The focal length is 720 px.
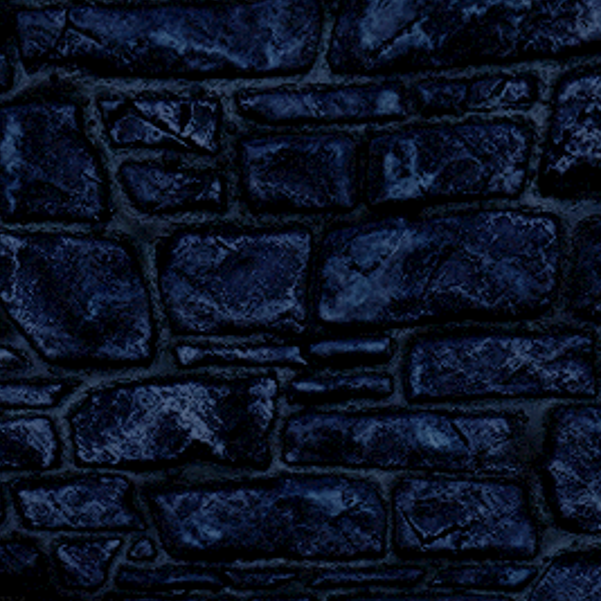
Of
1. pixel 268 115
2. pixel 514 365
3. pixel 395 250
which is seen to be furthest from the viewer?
pixel 514 365

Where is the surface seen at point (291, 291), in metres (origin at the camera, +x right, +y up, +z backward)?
(-0.07, 0.06, -3.61)

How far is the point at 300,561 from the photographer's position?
14.5ft

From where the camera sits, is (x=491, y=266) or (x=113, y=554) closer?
(x=491, y=266)

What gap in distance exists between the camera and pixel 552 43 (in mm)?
3187

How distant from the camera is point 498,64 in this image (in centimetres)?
320

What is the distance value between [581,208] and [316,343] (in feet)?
4.50

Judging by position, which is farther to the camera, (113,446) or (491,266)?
(113,446)

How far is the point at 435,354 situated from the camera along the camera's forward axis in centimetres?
385

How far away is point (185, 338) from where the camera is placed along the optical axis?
3680 mm

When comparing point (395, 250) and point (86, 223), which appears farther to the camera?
point (395, 250)

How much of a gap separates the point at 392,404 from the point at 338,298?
0.68 meters

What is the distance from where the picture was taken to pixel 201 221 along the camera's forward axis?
11.1 ft

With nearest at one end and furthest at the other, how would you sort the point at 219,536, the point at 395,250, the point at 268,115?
the point at 268,115 < the point at 395,250 < the point at 219,536

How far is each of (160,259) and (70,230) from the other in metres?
0.46

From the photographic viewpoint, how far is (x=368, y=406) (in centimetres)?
396

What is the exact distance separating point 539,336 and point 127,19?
8.19ft

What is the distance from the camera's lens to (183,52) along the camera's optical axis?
302cm

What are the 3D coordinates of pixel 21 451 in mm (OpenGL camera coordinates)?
(-1558, -833, -3911)

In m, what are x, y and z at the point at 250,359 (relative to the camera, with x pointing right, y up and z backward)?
(-0.28, -0.29, -3.77)

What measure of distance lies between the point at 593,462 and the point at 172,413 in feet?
7.23

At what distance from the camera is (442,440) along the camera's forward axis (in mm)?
4096

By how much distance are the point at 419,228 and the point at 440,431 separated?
1.15 m
